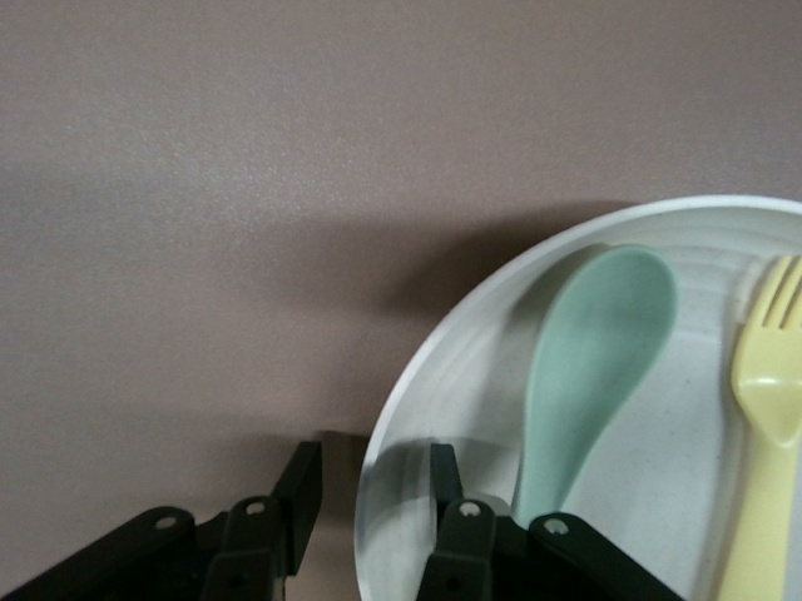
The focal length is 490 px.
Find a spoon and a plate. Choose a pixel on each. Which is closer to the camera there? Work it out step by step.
Spoon: pixel (608, 319), depth: about 14.1 cm
Plate: pixel (656, 487), depth: about 16.5 cm
Depths: 14.1 < 16.5
Closer to the camera: spoon
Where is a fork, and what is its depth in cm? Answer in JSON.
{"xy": [767, 362], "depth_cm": 15.3}
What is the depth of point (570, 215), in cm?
15.3
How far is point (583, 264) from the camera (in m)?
0.135
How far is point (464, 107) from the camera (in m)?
0.147
